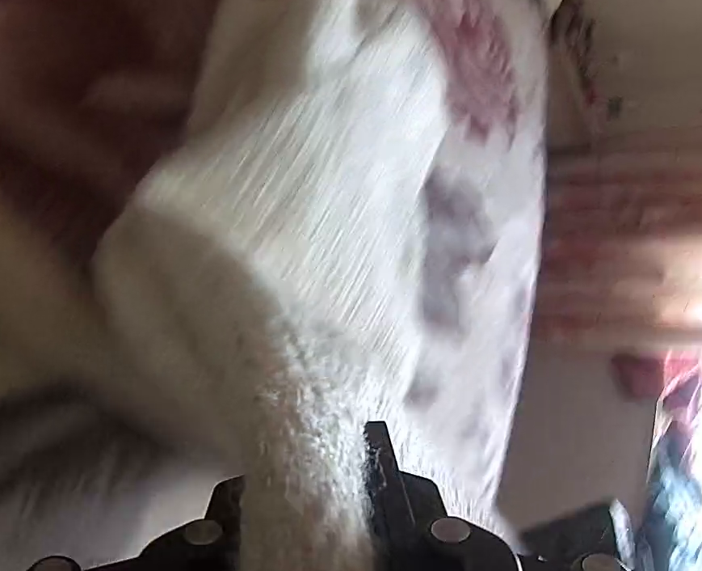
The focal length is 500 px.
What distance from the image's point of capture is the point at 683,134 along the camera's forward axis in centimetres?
148.4

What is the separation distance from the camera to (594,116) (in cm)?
154.6

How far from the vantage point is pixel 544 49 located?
1.037 metres

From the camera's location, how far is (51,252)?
19.0 centimetres

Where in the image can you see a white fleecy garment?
(317, 177)

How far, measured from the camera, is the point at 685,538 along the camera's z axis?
1.122 m

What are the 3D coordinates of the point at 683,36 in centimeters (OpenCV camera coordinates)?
(120.9, -90.4, 133.4)

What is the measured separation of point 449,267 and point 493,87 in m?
0.358

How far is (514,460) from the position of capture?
146.1cm

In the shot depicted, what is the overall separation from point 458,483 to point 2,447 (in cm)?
48.8

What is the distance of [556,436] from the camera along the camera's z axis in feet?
4.654

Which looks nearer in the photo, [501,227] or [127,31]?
[127,31]

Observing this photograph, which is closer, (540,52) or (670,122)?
(540,52)

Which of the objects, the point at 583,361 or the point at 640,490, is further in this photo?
the point at 583,361

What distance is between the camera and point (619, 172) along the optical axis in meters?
1.541

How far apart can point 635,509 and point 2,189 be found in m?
1.564

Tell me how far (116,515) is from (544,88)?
111.1 centimetres

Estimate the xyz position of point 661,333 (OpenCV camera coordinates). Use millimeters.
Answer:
(918, 130, 1256)
